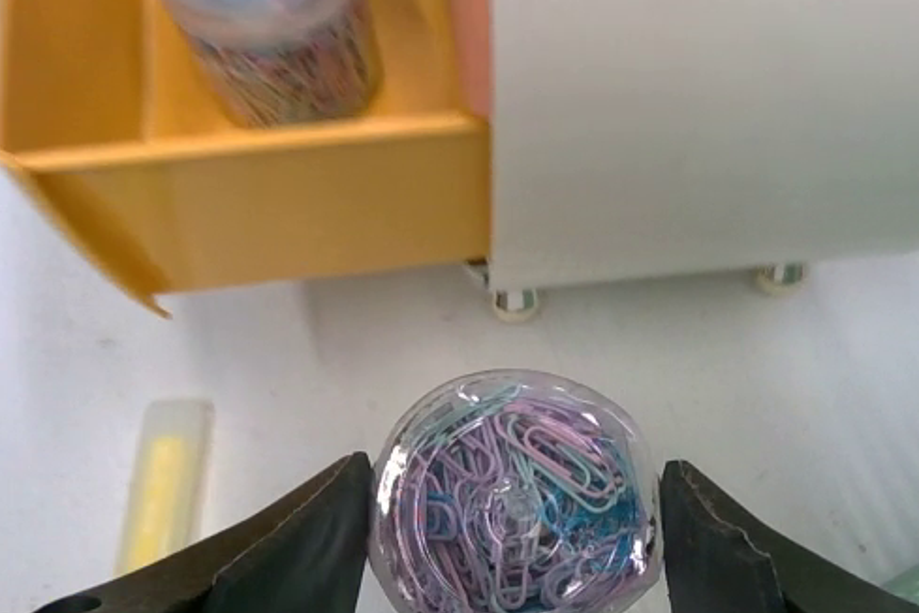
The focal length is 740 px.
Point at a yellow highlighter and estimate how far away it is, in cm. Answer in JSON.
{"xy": [175, 437], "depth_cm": 30.6}
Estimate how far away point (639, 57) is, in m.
0.160
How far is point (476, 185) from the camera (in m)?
0.194
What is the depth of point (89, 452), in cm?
30.9
